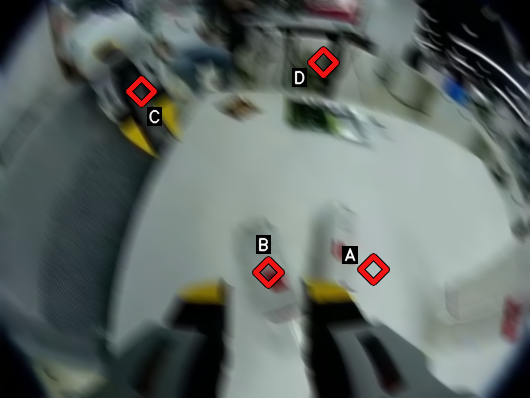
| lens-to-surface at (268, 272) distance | 14 cm |
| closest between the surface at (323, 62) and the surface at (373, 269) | The surface at (373, 269) |
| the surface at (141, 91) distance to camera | 17 cm |
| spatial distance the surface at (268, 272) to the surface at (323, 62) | 210 cm |
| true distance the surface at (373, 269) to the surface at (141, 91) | 35 cm |
